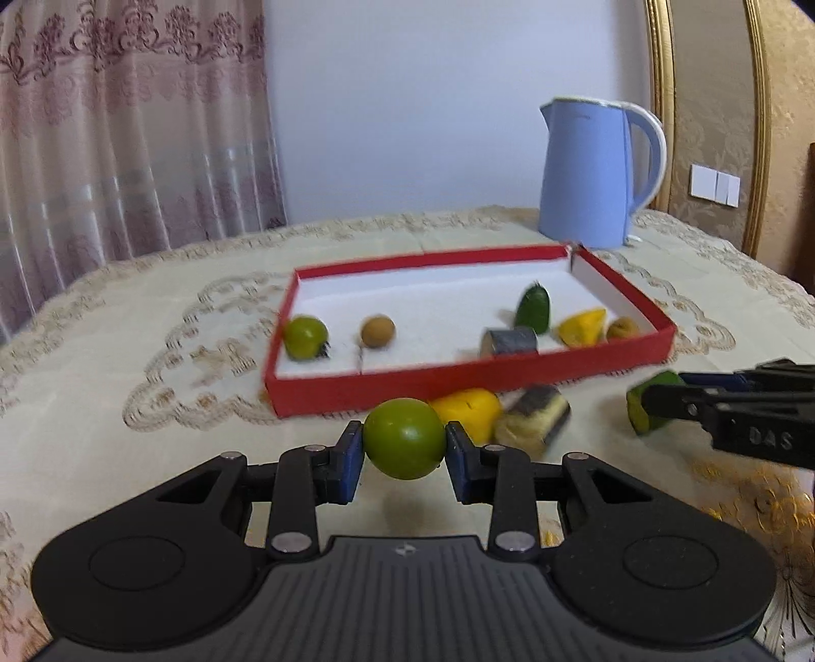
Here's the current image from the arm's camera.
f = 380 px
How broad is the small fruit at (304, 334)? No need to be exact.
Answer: That'd be about 35 mm.
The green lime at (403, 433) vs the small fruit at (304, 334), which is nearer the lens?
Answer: The green lime is in front.
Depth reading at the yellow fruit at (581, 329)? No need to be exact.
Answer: 282 mm.
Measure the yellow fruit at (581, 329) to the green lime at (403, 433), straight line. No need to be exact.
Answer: ~210 mm
